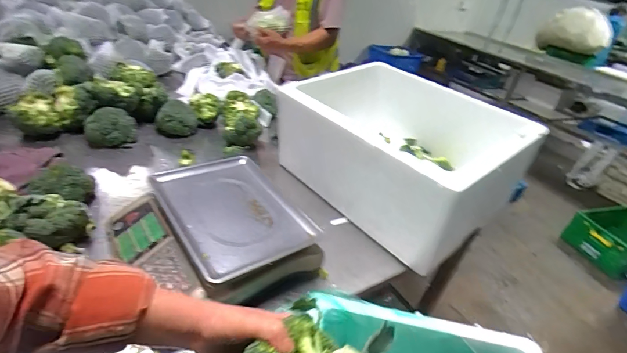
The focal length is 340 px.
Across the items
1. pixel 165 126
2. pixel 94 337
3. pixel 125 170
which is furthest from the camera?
pixel 165 126

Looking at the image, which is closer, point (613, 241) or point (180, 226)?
point (180, 226)

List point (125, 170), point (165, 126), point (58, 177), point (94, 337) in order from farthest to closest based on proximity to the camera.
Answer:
point (165, 126)
point (125, 170)
point (58, 177)
point (94, 337)

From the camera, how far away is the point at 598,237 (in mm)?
2121

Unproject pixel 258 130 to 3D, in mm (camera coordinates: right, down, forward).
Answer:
(-177, -146, 1092)

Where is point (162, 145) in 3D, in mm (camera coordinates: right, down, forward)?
(-464, -96, 1052)

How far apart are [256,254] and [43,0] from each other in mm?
1435

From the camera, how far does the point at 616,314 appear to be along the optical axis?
1758 mm

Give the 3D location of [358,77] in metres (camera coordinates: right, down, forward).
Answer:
(0.135, -0.298, 1.030)

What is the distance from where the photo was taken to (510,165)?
2.355ft

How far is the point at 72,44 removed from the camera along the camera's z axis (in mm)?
1079

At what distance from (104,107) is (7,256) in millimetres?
779

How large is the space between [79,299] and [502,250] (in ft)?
7.491

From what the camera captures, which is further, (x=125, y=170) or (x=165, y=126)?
(x=165, y=126)

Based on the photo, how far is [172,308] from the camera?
0.356 m

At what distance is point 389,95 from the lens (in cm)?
106.0

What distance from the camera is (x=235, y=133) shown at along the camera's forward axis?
108.4 cm

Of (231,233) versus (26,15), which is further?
(26,15)

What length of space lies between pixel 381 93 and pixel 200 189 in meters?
0.626

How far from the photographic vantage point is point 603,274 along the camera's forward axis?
6.915ft

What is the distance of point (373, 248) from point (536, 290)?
60.21 inches

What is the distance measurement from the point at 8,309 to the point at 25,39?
1.208m

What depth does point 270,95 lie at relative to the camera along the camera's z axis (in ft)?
4.388
